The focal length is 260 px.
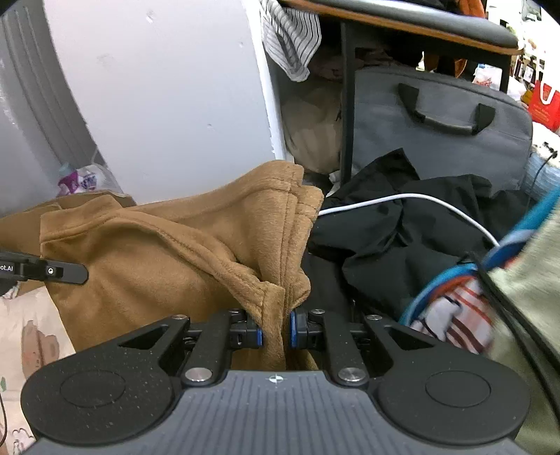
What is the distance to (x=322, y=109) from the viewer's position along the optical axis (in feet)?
1.664

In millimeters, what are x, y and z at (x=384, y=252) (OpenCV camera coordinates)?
(147, 20, 344)

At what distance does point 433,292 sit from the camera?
0.460 ft

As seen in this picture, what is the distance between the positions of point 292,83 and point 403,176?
0.341 m

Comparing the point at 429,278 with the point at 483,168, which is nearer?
the point at 429,278

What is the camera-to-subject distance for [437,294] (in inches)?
5.27

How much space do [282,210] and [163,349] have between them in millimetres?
84

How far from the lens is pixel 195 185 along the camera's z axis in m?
0.328

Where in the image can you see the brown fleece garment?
(168, 265)

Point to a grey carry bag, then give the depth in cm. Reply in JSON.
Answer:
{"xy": [441, 129], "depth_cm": 36.4}

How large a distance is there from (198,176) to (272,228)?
9.10 inches

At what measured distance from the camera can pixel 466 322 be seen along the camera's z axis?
3.97 inches

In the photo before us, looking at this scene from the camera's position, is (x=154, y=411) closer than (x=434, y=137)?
Yes

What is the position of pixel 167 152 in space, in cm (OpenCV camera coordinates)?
(-13.7, -10.6, 28.8)

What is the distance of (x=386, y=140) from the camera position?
42.4cm

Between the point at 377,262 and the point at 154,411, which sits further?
the point at 377,262

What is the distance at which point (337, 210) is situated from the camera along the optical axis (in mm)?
405

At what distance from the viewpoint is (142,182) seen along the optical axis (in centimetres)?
31.9

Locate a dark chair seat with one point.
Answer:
(402, 17)

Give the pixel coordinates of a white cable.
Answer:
(407, 196)

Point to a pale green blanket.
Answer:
(539,286)

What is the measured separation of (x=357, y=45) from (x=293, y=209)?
331 mm
